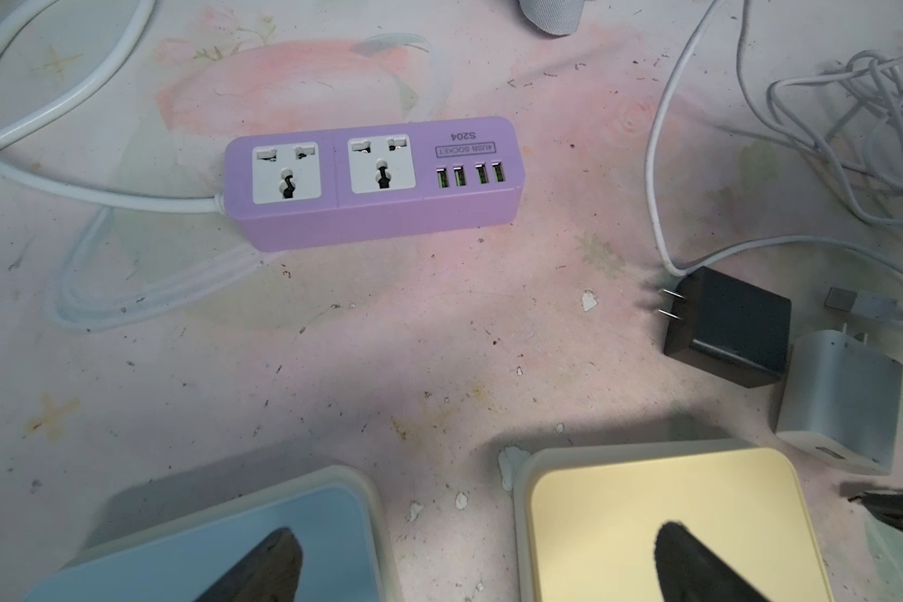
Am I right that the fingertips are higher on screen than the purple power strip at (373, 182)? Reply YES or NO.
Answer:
NO
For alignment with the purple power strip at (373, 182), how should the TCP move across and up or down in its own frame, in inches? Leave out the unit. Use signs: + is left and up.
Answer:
+2.1, +2.5
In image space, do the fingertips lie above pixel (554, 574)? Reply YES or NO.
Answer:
YES
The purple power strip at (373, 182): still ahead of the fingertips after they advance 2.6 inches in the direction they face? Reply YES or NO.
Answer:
YES
